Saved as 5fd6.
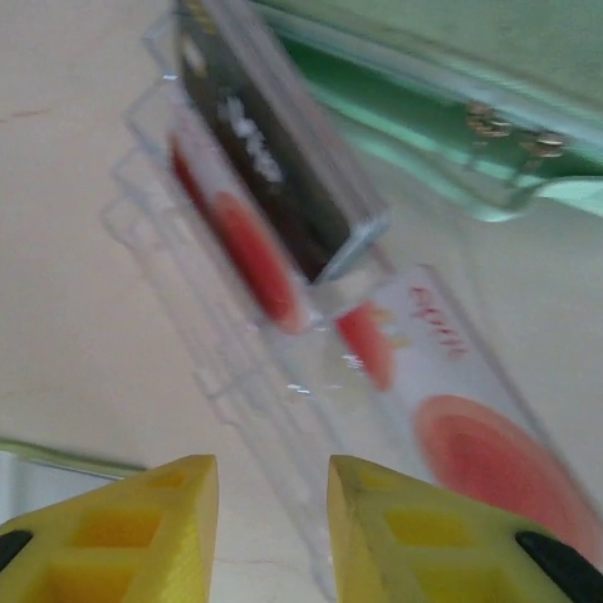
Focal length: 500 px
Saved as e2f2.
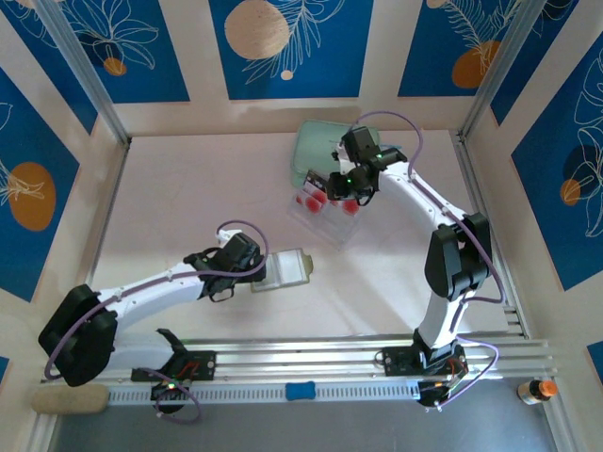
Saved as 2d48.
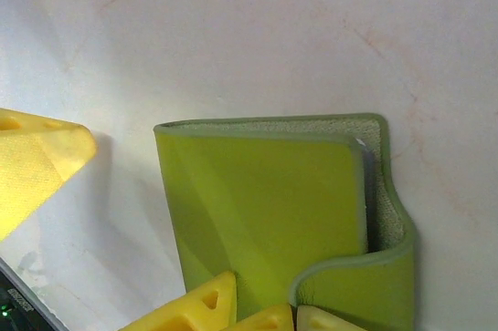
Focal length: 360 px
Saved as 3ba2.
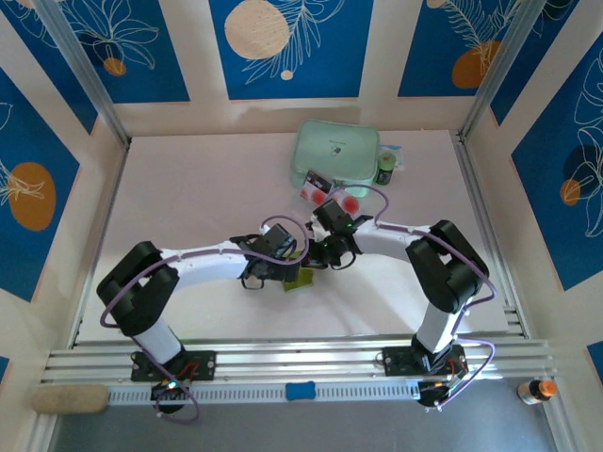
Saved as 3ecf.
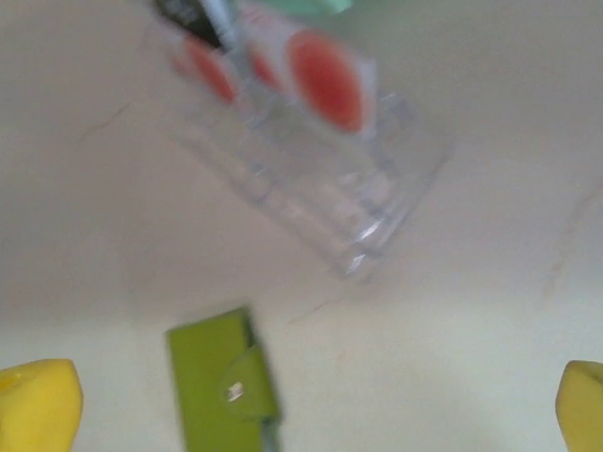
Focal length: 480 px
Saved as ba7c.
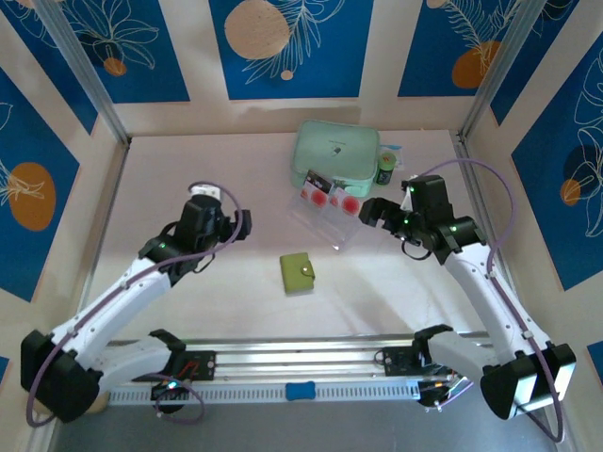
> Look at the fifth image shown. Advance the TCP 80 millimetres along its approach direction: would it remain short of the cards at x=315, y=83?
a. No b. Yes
b.
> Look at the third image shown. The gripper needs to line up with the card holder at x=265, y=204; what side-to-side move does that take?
8 millimetres left
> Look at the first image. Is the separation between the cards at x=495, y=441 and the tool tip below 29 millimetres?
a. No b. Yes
a.
